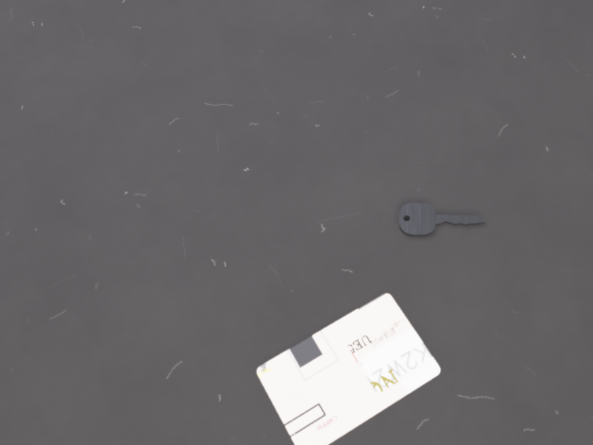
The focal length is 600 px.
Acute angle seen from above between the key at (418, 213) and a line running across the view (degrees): 5°
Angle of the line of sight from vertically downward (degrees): 28°
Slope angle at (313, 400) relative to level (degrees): 0°
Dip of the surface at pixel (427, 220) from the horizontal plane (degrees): 0°
